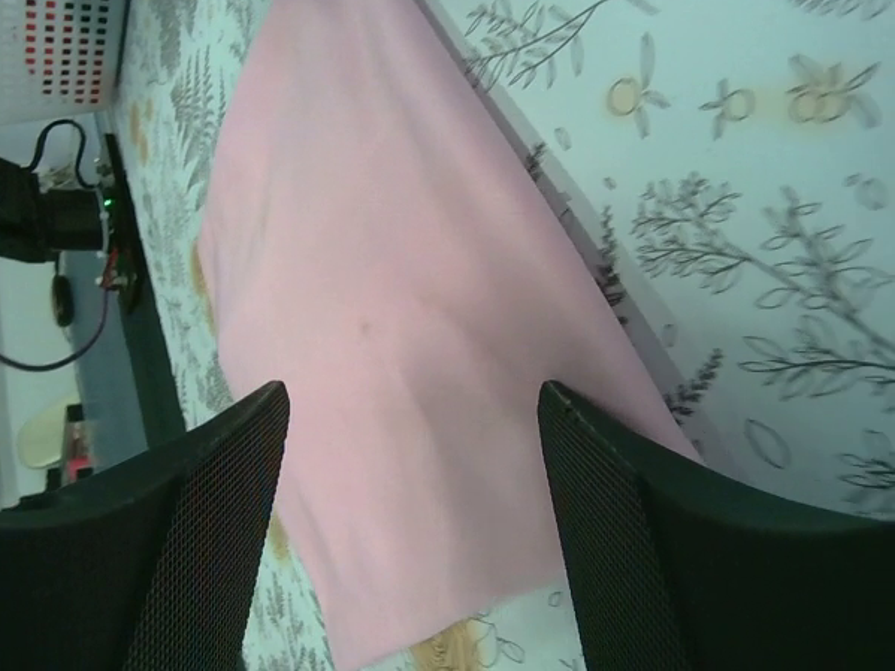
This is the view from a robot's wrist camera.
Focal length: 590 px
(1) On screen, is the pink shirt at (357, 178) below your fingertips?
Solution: No.
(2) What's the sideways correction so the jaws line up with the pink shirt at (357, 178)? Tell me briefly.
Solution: My estimate is 20 millimeters to the left.
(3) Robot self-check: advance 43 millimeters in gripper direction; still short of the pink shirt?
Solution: yes
